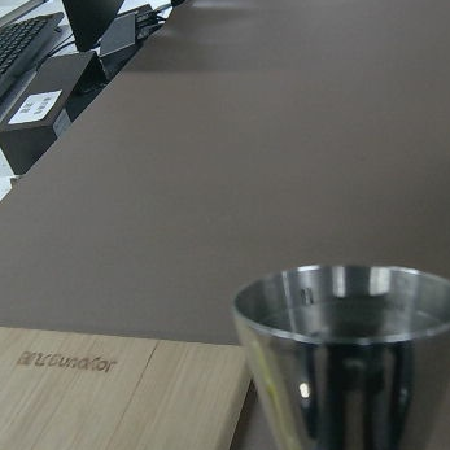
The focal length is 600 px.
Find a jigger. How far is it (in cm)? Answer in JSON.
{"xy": [350, 346], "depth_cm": 9.6}
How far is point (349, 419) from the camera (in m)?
0.10
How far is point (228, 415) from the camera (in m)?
0.34
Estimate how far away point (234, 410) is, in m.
0.34
